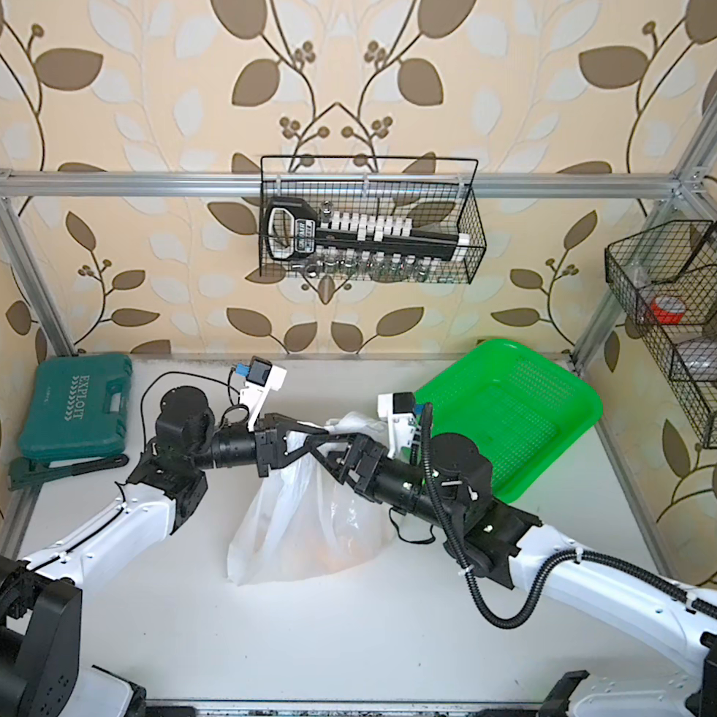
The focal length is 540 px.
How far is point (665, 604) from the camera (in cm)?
46.6
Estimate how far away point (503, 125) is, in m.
0.88
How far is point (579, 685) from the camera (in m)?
0.66
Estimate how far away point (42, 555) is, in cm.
48.3
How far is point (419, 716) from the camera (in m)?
0.78
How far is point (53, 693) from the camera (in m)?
0.45
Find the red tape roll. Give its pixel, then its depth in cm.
(669, 310), 82.8 cm
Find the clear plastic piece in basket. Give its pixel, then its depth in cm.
(704, 357), 81.7 cm
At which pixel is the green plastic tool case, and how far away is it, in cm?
(77, 408), 108.1 cm
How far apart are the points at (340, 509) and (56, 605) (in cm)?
48.0
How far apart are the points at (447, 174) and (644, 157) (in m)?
0.33
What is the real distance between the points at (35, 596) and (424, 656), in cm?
60.2
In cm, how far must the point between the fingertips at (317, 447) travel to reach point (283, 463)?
5.7
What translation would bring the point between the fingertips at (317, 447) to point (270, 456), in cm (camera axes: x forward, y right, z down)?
-6.5, -6.2, 0.7
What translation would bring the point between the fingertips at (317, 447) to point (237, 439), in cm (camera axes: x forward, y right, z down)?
-4.8, -10.6, -1.4
